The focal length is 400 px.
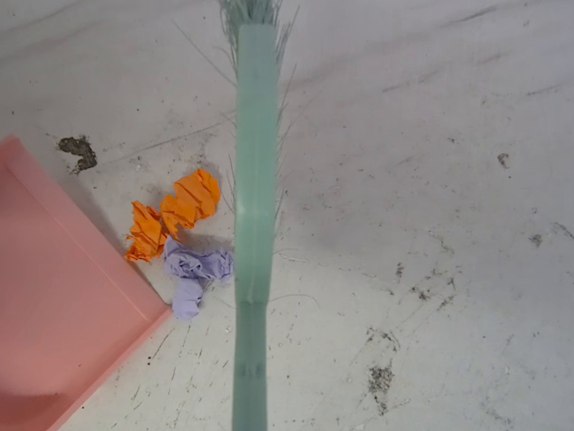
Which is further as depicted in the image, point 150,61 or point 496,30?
point 496,30

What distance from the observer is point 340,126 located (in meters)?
0.30

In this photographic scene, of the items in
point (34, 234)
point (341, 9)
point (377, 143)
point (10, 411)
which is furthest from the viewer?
point (341, 9)

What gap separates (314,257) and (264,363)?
184 mm

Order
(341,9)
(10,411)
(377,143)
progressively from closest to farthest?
(10,411), (377,143), (341,9)

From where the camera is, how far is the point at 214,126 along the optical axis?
0.29 metres

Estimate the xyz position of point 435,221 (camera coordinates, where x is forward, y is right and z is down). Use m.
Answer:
(0.287, 0.100, 0.005)

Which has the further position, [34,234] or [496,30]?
[496,30]

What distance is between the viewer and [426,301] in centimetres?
27.2

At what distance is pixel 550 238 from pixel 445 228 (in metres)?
0.07

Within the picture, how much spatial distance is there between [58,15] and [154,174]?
147mm

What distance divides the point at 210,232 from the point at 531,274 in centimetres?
21.7

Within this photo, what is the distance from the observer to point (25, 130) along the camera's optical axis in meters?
0.28

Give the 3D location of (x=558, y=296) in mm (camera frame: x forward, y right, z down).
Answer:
(281, 177, 51)

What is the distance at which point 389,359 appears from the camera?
0.853 ft

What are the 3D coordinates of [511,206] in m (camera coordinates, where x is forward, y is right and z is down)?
(0.294, 0.152, -0.004)

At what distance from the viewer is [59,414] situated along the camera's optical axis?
0.21 metres

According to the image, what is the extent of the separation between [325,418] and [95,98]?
265mm

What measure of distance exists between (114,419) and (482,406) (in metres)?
0.23

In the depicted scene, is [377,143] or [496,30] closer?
[377,143]

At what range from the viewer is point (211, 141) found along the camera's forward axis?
28.8cm

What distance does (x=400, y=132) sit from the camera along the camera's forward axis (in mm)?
302

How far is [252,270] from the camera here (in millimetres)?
94
